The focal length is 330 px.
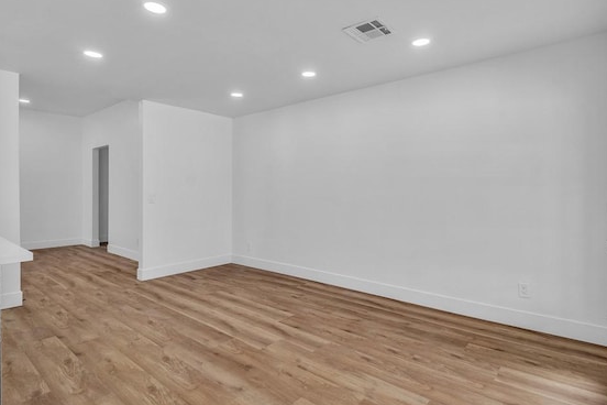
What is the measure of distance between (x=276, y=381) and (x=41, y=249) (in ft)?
22.2

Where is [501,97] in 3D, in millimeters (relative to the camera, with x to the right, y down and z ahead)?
(1849, -978, 3029)

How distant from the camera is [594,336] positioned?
8.50ft

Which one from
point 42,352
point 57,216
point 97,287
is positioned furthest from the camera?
point 57,216

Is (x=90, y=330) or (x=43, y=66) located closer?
(x=90, y=330)

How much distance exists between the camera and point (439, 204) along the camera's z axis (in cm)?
343

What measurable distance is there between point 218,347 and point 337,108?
3.10 m

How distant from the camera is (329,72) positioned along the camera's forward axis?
3.51m

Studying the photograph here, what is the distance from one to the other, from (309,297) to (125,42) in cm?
312

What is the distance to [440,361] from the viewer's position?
7.86 ft

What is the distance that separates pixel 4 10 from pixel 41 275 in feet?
12.3

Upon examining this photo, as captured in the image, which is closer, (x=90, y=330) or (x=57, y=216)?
(x=90, y=330)

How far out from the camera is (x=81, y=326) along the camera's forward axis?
308 cm

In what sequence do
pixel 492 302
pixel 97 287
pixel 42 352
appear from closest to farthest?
pixel 42 352 → pixel 492 302 → pixel 97 287

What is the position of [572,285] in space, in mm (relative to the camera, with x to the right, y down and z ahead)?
(2229, 687, 2684)

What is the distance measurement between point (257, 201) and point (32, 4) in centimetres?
350

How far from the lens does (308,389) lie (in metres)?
2.10

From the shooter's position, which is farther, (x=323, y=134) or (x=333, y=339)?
(x=323, y=134)

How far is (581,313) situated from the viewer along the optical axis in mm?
2649

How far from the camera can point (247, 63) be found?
3338 millimetres

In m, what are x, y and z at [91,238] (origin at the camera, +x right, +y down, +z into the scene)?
(-4.43, 0.75, 7.15)

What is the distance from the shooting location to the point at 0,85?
364 cm

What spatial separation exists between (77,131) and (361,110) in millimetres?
6365
